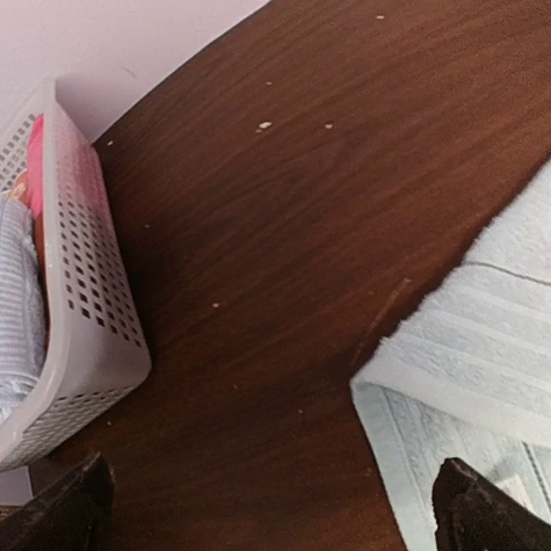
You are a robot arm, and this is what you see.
Q1. Distance between end-effector fingertips and the towel located at (505, 377)?
A1. 4.9 inches

Q2. Distance between end-effector fingertips and the basket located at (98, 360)?
A2. 5.7 inches

